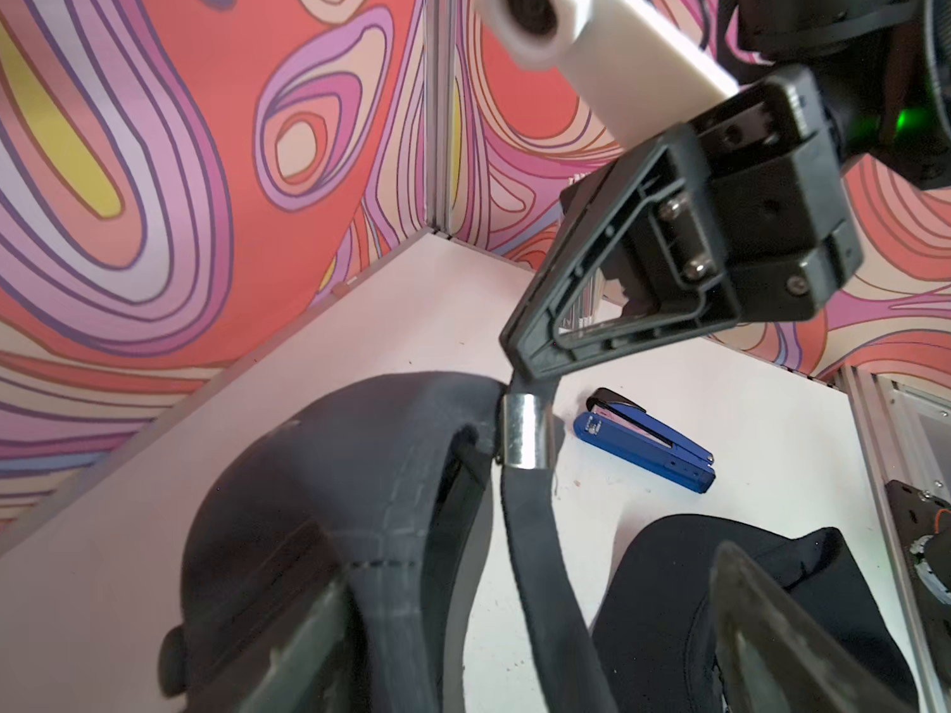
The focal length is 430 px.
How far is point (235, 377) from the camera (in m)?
0.488
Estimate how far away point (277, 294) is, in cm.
53.5
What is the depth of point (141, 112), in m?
0.352
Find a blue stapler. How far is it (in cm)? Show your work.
Position in the image: (618, 426)
Endpoints: (587, 410), (714, 474)
Apparent span = sqrt((714 - 587)**2 + (474 - 410)**2) = 142 px
Physical span ~ 14.5 cm
Distance = focal length * physical span / apparent span = 430 * 14.5 / 142 = 43.9 cm
